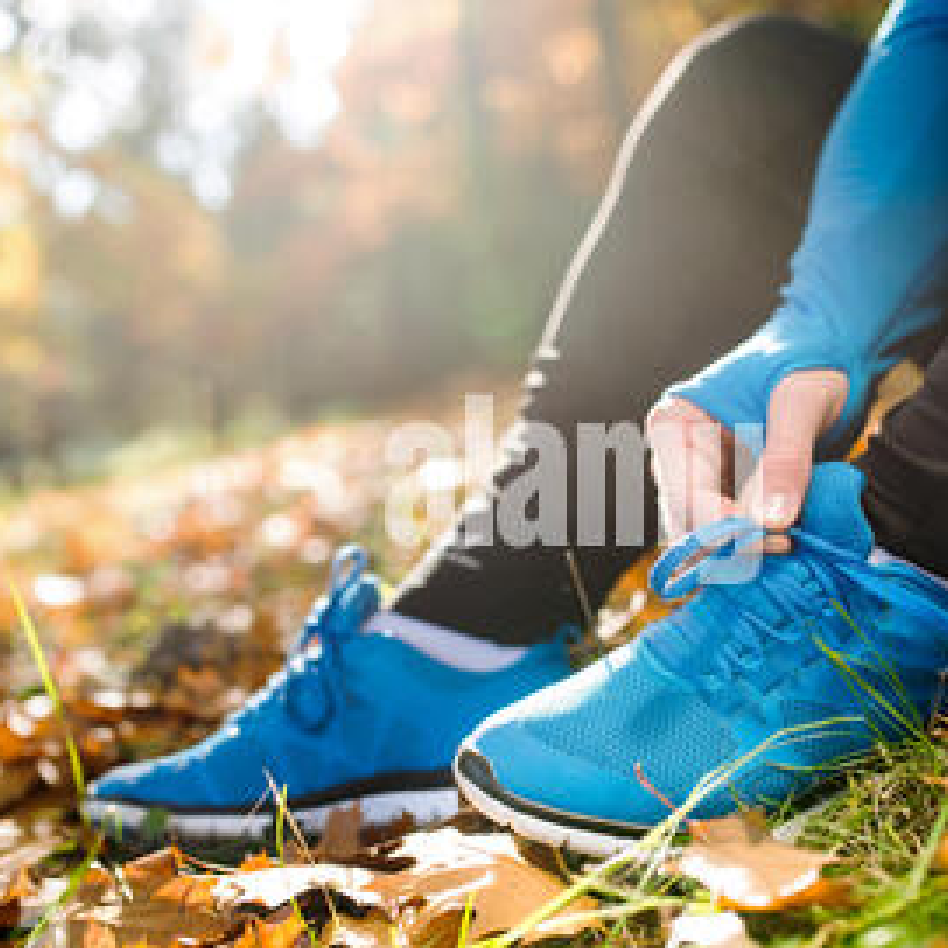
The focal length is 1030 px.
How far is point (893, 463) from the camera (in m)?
0.470
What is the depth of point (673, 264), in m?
0.674
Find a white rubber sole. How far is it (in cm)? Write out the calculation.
Location: (264, 820)
Edge pixels: (96, 827), (456, 806)
Size in pixels = √((456 - 96)² + (827 - 806)²) = 361 px
True size ≈ 21.4 cm
Depth = focal length · true size / size in pixels = 1030 · 21.4 / 361 = 61.1 cm
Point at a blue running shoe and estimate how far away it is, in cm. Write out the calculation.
Location: (729, 687)
Edge pixels: (477, 806), (932, 582)
Size in pixels = √((932 - 477)² + (806 - 582)²) = 507 px
True size ≈ 22.7 cm
Depth = focal length · true size / size in pixels = 1030 · 22.7 / 507 = 46.1 cm
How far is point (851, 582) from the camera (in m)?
0.455
